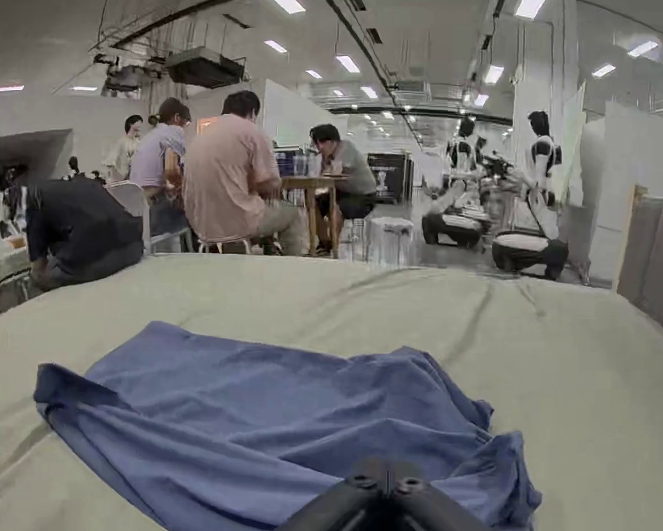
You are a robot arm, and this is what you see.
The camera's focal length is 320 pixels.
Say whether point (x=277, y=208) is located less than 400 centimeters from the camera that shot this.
yes

